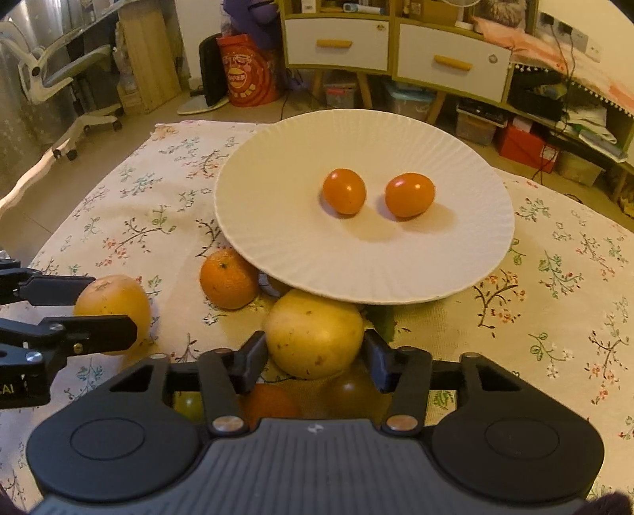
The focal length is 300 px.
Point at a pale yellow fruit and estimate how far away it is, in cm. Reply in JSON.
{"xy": [313, 335], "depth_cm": 13.2}
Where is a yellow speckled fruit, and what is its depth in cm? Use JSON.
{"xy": [113, 294], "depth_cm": 13.0}
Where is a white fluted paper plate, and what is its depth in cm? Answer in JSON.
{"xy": [368, 258], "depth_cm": 17.5}
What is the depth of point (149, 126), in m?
1.160
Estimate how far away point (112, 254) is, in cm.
20.9
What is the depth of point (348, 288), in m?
0.138
